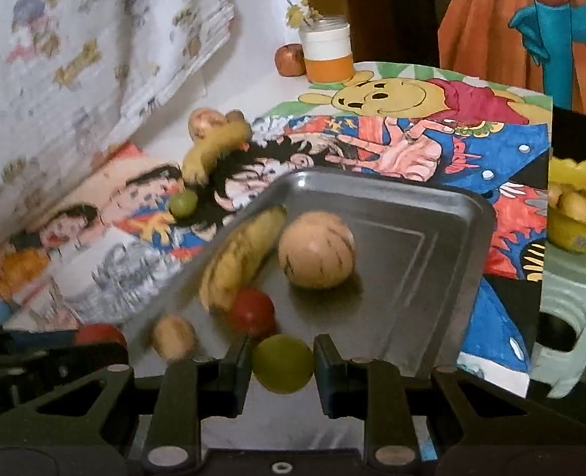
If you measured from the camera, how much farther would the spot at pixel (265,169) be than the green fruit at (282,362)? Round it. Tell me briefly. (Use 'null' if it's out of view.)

Around 28 cm, I think.

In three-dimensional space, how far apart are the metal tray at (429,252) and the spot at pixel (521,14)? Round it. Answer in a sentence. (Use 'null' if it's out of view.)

The distance is about 65 cm.

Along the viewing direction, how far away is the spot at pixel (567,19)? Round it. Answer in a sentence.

It's 51 cm away.

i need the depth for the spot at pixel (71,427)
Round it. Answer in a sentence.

It's roughly 5 cm from the lens.

